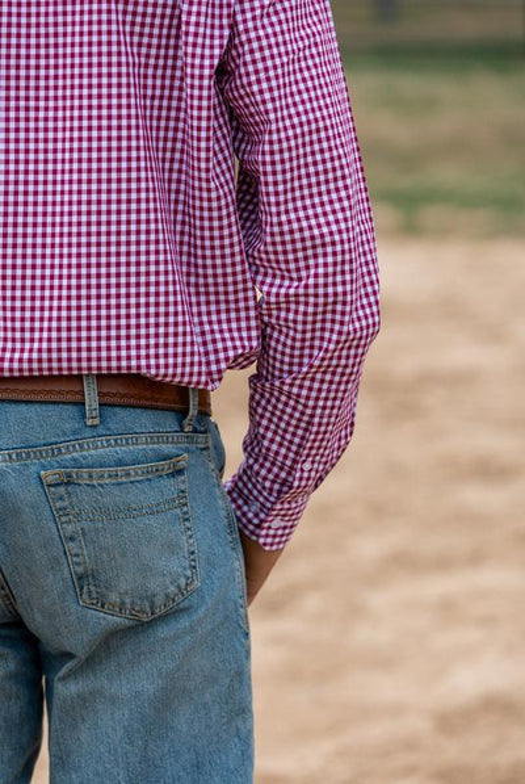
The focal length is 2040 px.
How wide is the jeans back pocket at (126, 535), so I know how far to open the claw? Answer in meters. 0.16
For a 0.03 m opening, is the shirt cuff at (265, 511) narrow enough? No.
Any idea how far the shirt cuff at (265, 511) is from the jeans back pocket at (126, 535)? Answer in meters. 0.25
